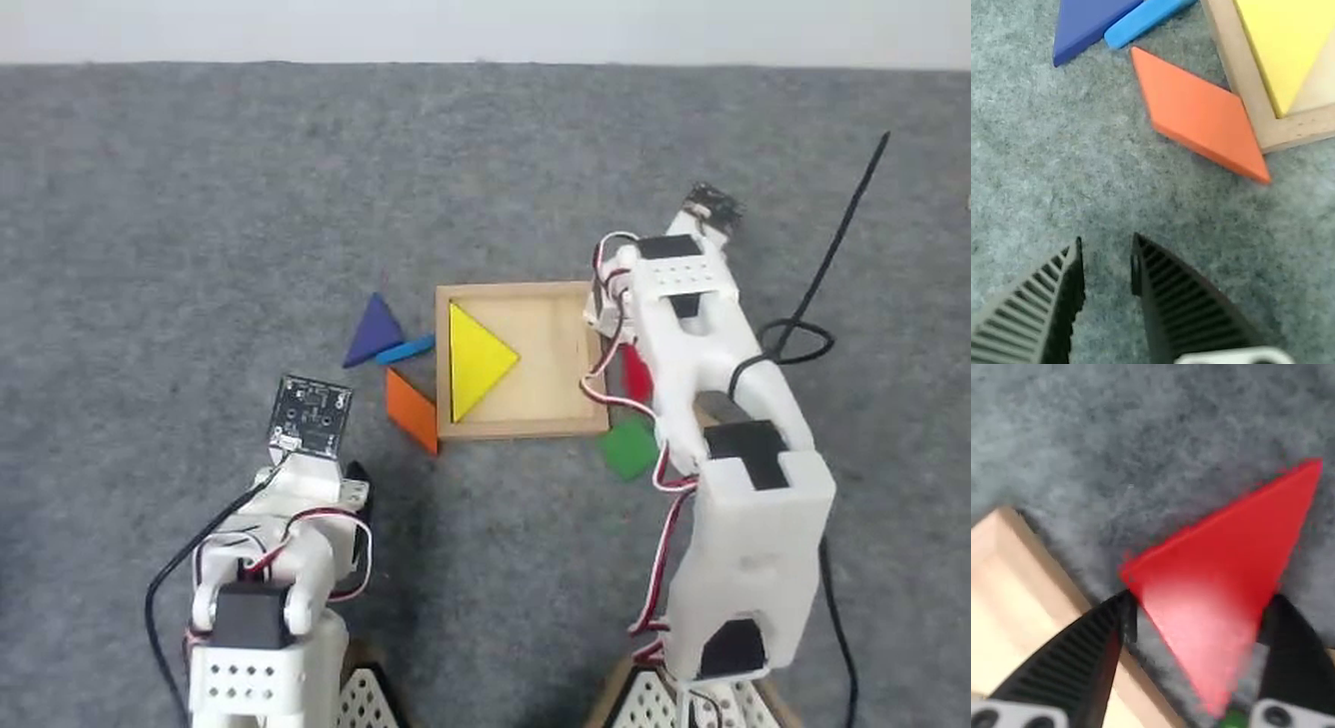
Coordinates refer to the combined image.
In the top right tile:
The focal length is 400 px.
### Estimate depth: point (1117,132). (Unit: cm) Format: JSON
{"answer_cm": 16.5}

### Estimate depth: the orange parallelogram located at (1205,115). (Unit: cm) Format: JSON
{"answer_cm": 15.7}

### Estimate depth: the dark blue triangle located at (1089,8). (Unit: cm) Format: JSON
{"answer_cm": 17.1}

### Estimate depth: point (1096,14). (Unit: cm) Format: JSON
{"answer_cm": 17.0}

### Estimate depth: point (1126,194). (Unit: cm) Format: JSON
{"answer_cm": 15.7}

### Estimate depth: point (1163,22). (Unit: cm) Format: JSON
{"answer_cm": 17.7}

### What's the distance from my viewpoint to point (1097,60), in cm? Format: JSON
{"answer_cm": 17.4}

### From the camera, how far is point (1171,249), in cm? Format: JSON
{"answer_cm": 15.1}

